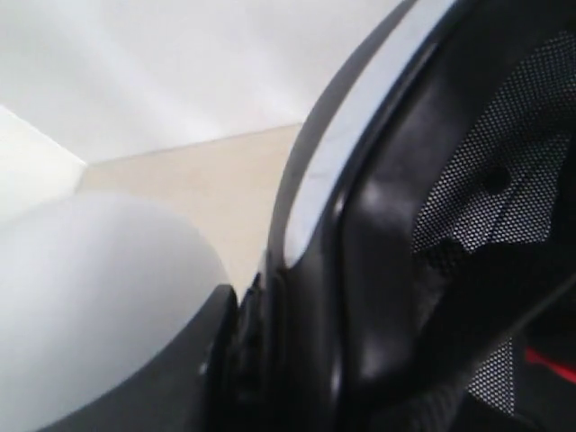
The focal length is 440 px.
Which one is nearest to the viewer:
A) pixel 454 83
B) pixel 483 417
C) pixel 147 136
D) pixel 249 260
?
pixel 483 417

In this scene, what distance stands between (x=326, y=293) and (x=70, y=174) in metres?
1.050

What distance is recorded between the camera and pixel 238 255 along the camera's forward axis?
633mm

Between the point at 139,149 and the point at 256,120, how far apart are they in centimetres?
32.3

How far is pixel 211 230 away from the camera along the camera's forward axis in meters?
0.693

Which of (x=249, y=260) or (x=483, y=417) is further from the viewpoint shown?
(x=249, y=260)

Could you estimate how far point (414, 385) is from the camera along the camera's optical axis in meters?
0.072

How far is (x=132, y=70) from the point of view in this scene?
72.8 cm

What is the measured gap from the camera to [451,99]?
8.7 cm

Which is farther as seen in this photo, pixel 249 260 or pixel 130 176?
pixel 130 176

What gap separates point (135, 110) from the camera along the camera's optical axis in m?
0.823

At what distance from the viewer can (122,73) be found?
2.428 feet

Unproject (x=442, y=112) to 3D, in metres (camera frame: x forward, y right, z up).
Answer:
(0.088, 0.031, 0.017)

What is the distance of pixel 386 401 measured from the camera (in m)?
0.068

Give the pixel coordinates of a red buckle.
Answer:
(549, 364)

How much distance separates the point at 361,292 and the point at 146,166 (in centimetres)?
88.3

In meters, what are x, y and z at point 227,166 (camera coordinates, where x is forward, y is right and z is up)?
(0.759, -0.102, 0.053)
